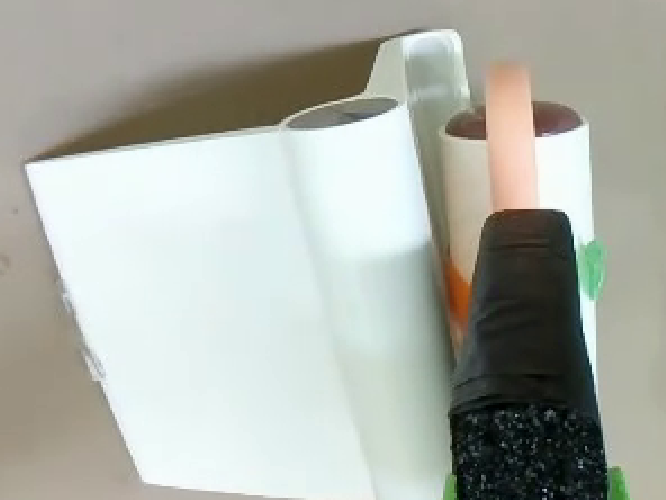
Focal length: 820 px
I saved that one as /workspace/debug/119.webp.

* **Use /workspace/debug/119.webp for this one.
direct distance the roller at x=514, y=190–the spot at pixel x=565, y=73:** 14.3 centimetres.
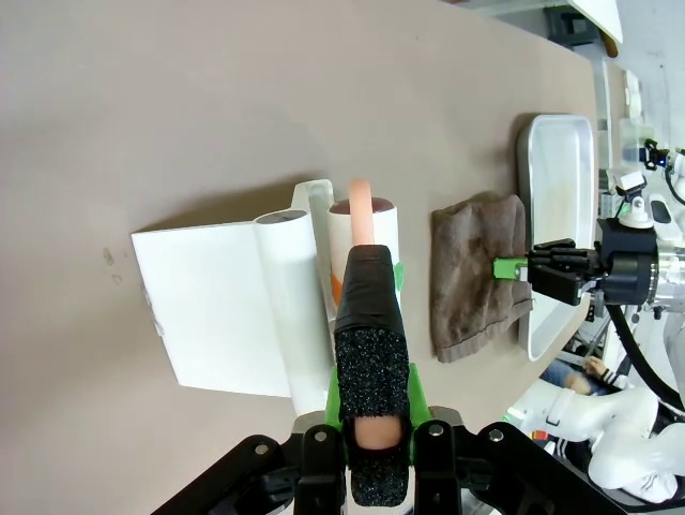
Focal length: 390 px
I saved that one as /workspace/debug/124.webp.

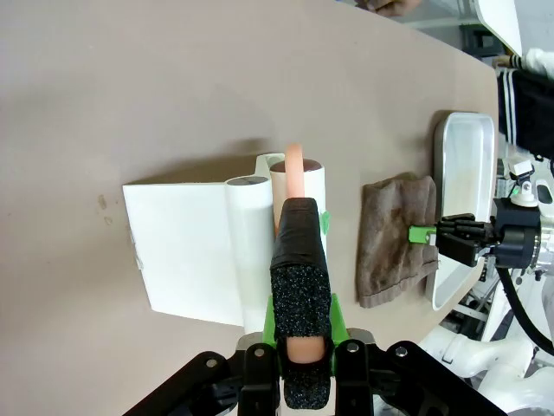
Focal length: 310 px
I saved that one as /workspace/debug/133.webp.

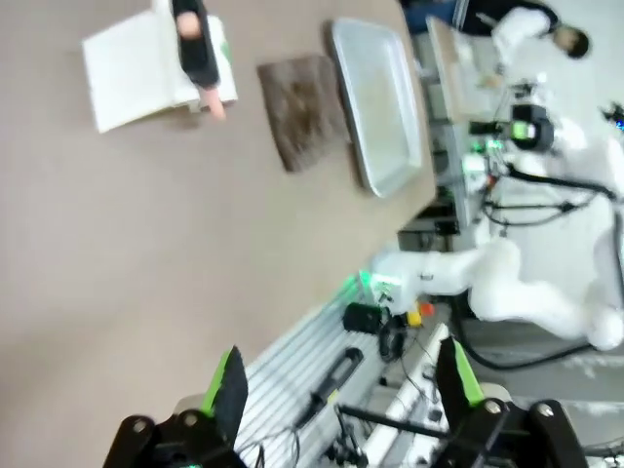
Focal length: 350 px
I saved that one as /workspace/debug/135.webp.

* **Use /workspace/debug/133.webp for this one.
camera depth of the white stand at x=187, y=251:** 20.1 centimetres.
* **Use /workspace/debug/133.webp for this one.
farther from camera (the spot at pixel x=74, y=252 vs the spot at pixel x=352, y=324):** The spot at pixel x=352, y=324.
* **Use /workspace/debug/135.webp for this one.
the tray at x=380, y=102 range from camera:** 72.4 centimetres.
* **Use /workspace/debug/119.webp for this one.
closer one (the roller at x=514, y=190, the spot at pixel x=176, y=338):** The roller at x=514, y=190.
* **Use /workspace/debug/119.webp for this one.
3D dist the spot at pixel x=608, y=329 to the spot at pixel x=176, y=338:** 19.7 centimetres.
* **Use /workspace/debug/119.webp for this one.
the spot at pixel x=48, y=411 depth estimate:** 22.6 centimetres.
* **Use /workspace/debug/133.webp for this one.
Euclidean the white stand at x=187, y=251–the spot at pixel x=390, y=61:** 33.4 centimetres.
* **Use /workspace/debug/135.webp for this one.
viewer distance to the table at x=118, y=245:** 31.9 centimetres.
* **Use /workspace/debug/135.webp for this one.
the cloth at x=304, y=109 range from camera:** 51.4 centimetres.
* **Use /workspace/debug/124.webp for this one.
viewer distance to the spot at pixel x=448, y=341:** 39.2 centimetres.
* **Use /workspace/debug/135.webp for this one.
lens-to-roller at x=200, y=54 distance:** 21.9 centimetres.
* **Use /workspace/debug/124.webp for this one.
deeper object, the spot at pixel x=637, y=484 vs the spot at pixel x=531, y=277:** The spot at pixel x=637, y=484.
